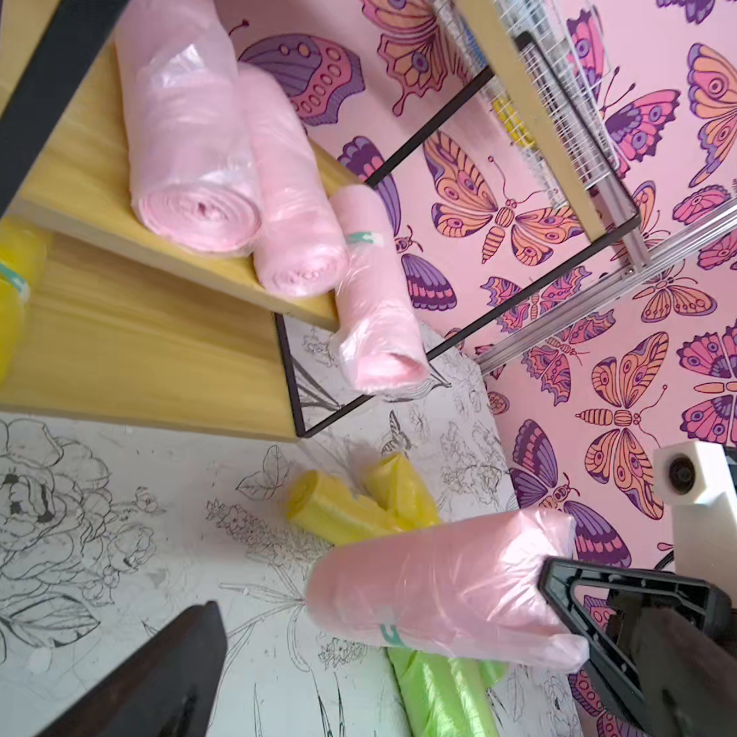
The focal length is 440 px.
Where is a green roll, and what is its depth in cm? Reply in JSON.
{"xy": [424, 673], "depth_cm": 41.4}
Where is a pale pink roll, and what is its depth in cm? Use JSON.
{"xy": [437, 589], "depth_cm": 21.3}
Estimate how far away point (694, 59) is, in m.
0.630
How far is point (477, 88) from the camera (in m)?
0.425
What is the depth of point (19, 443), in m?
0.276
